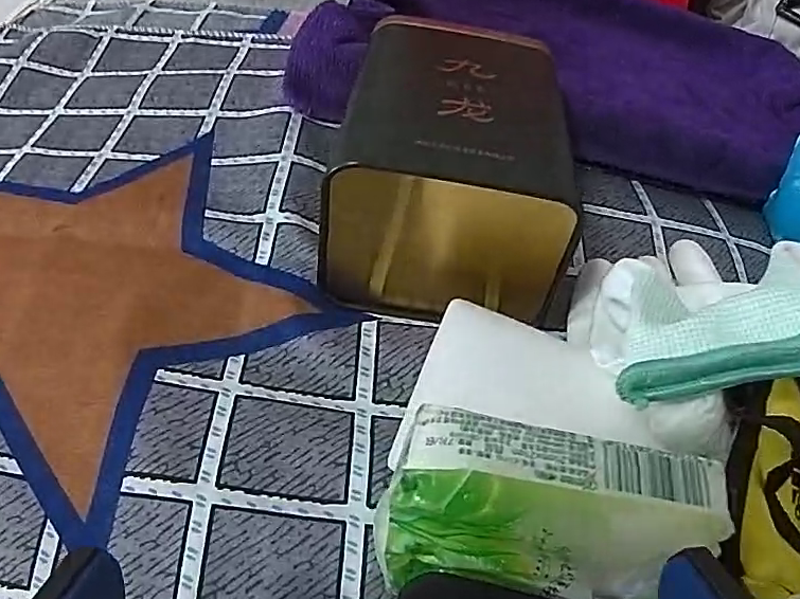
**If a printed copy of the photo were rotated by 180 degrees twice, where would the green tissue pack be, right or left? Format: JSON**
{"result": "right"}

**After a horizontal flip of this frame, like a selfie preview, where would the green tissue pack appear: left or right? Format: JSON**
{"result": "left"}

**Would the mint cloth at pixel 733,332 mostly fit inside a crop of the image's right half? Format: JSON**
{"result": "yes"}

